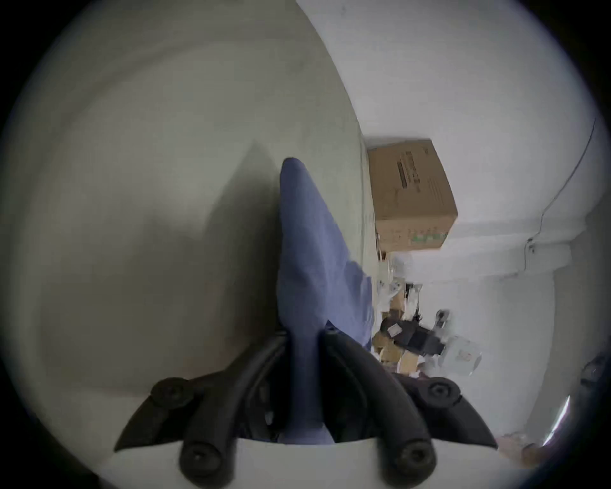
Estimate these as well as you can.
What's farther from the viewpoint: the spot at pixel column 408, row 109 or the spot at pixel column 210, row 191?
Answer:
The spot at pixel column 408, row 109, by depth.
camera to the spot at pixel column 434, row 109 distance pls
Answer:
Depth: 0.701 m.
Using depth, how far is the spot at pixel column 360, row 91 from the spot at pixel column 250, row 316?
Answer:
The distance is about 1.157 m.
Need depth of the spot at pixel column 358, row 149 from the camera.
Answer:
Estimated at 0.664 m.
